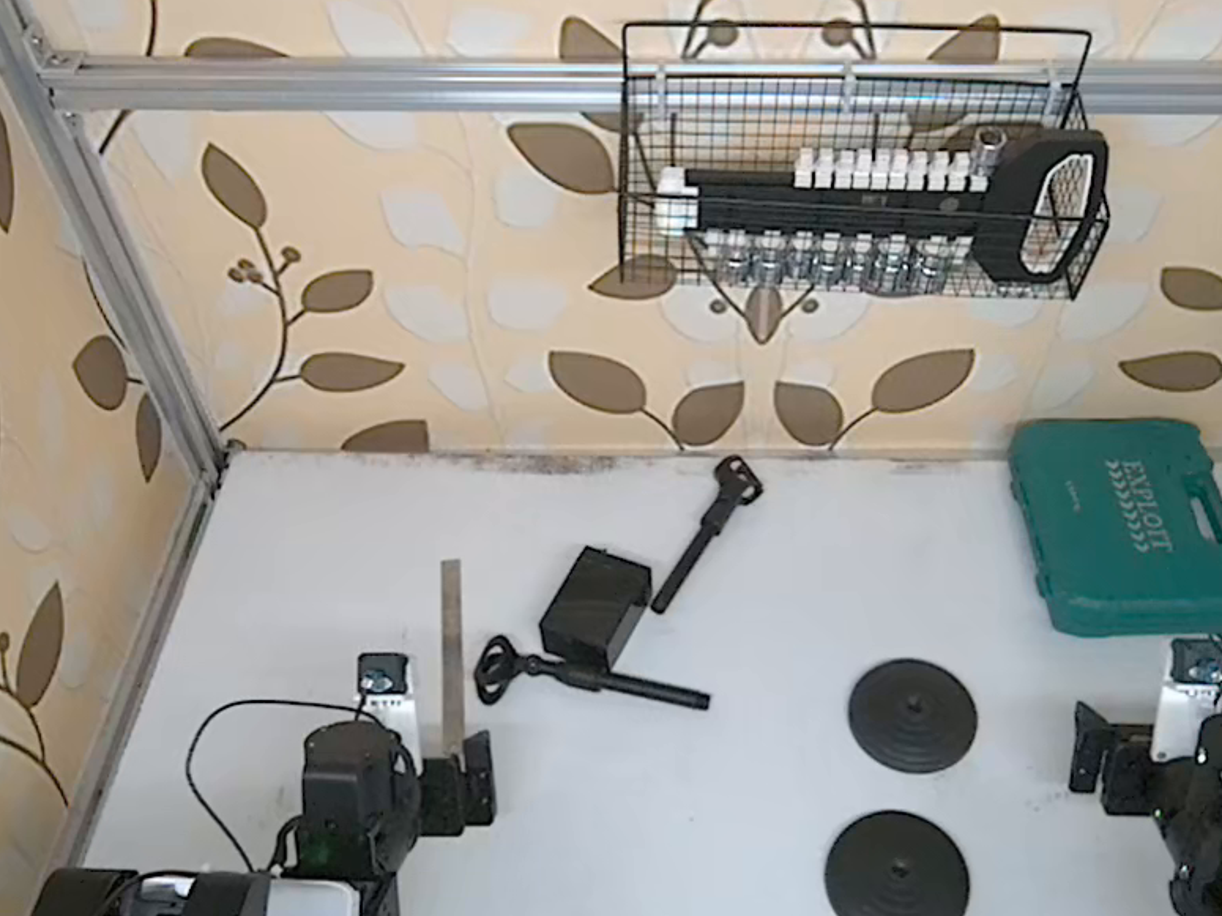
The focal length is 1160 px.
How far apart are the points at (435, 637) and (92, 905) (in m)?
0.58
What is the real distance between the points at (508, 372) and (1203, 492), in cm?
70.9
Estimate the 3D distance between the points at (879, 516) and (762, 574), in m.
0.15
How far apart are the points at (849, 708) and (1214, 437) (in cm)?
53.1
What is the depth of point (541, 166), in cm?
101.0
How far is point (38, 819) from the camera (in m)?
0.98
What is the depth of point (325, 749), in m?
0.74
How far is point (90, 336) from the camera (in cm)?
106.7
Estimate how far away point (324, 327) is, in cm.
113.2
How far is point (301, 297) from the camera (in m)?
1.11
